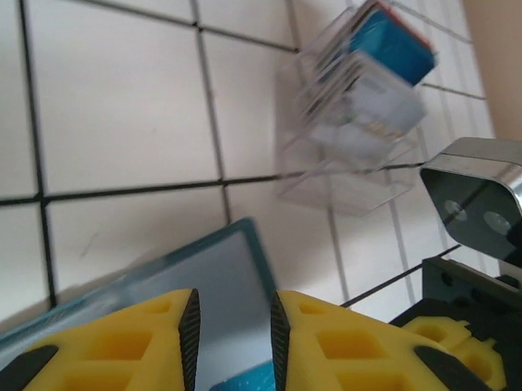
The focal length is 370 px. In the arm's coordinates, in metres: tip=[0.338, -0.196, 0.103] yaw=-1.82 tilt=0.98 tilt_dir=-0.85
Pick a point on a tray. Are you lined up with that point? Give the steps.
Tray: at (342, 172)
Where the gripper would land, going straight down: (100, 295)
Offset right in the image ≈ 0.188 m
Offset up in the image ≈ 0.093 m
Image right, in the arm's axes = (cos(yaw), sin(yaw)) = (cos(-1.82), sin(-1.82)) = (-0.247, -0.969)
Image up, in the arm's axes = (-sin(yaw), cos(yaw)) = (0.969, -0.247)
Move = offset right * image right + offset up * image up = 0.188 * (-0.247, -0.969) + 0.093 * (0.969, -0.247) = (0.044, -0.205) m
Goal = tip + move = (0.338, -0.196) + (0.044, -0.205) = (0.382, -0.401) m
Distance to move = sqrt(0.044^2 + (-0.205)^2) = 0.210 m
Lined up (within 0.02 m)? 0.210 >= 0.02, so no
